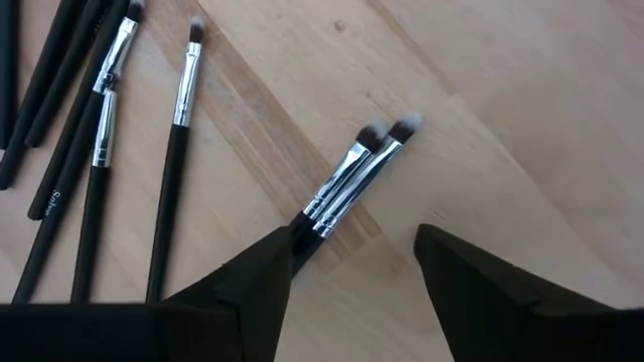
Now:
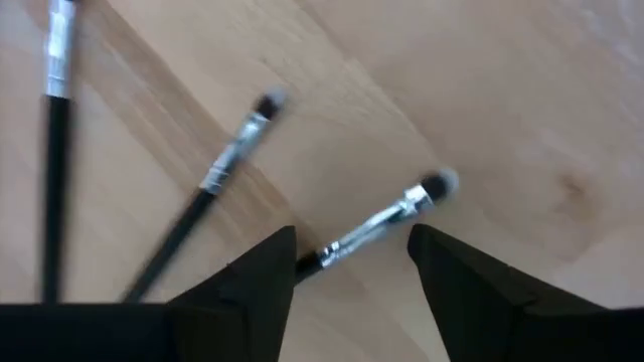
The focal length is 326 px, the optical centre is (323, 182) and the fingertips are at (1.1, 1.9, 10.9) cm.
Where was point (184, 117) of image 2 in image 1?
[288, 145]
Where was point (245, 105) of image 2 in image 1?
[348, 137]
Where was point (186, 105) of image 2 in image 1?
[291, 135]
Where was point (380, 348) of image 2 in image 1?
out of view
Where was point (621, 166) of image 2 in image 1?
out of view
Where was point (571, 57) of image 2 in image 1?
out of view
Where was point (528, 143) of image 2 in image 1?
out of view
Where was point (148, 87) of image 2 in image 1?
[257, 117]
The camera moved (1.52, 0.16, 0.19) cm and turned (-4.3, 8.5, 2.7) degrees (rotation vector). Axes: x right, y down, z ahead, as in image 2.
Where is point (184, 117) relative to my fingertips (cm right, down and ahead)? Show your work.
Match in image 1: (288, 145)
Lens distortion: small
With the camera's turn undone = (288, 145) rotated by (4.3, -8.5, -2.7) degrees = (235, 121)
Disparity in x = 235 - 184 = 51 px
Pixels from centre = 235 - 323 = -88 px
Depth = (focal length × move right - pixels from centre × move ahead) / disparity = (326 × 1.52 - (-88) × 0.19) / 51 = (495.52 - (-16.72)) / 51 = 512.24 / 51 = 10.0 cm
Right of the camera = (x - centre x) × depth / focal length = (184 - 323) × 10.0 / 326 = -4.3 cm
Down from the camera = (y - centre y) × depth / focal length = (117 - 182) × 10.0 / 326 = -2.0 cm
From the fingertips = (right, down, depth) - fingertips = (-4.3, -2.0, 10.0) - (1.1, 1.9, 10.9) = (-5.4, -3.9, -0.9) cm
Between the fingers? no
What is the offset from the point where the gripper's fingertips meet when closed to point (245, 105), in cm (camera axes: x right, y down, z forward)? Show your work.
Match in image 1: (348, 137)
Lens distortion: small
With the camera's turn undone = (348, 137) rotated by (4.3, -8.5, -2.7) degrees = (297, 112)
Disparity in x = 297 - 245 = 52 px
Pixels from centre = 297 - 323 = -26 px
Depth = (focal length × move right - pixels from centre × move ahead) / disparity = (326 × 1.52 - (-26) × 0.19) / 52 = (495.52 - (-4.94)) / 52 = 500.46 / 52 = 9.6 cm
Right of the camera = (x - centre x) × depth / focal length = (245 - 323) × 9.6 / 326 = -2.3 cm
Down from the camera = (y - centre y) × depth / focal length = (105 - 182) × 9.6 / 326 = -2.3 cm
From the fingertips = (right, down, depth) - fingertips = (-2.3, -2.3, 9.6) - (1.1, 1.9, 10.9) = (-3.4, -4.2, -1.3) cm
Between the fingers? no
